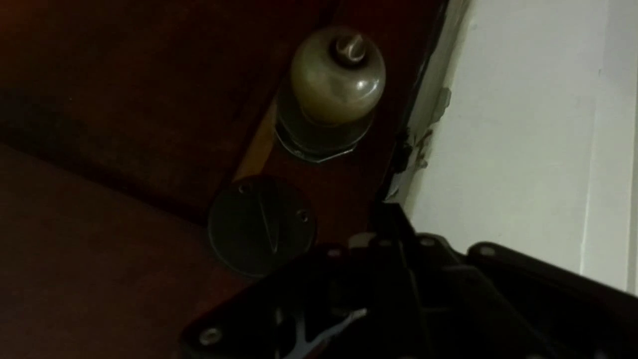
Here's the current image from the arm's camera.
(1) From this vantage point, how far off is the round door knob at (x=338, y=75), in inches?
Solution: 7 in
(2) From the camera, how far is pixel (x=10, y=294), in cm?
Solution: 19 cm
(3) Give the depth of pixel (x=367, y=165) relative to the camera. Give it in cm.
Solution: 26 cm
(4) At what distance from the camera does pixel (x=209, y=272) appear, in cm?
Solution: 21 cm
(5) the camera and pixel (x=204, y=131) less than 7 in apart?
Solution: no
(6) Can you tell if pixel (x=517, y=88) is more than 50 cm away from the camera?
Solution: no
